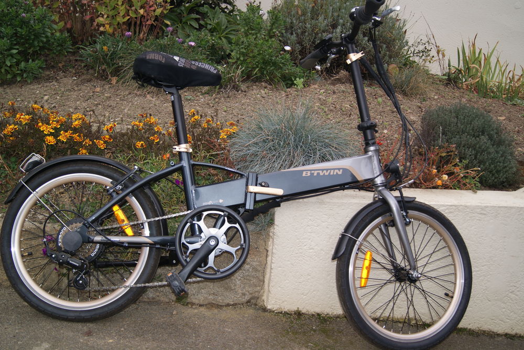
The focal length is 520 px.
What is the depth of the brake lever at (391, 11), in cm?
159.0
